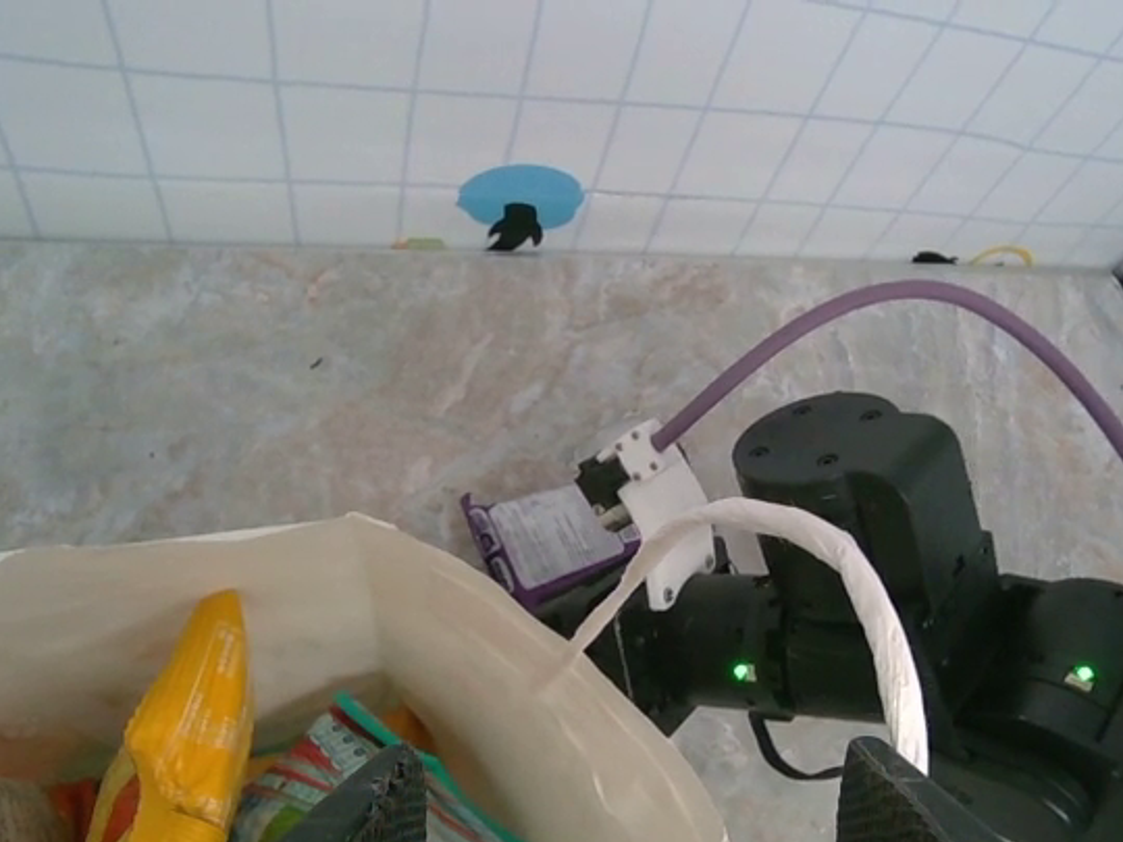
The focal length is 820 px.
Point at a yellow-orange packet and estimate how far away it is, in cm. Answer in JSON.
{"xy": [169, 791], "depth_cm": 19.9}
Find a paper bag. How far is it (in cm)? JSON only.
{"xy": [358, 608], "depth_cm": 26.4}
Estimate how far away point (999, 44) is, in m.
0.55
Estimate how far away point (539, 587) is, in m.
0.44
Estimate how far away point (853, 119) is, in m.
0.58
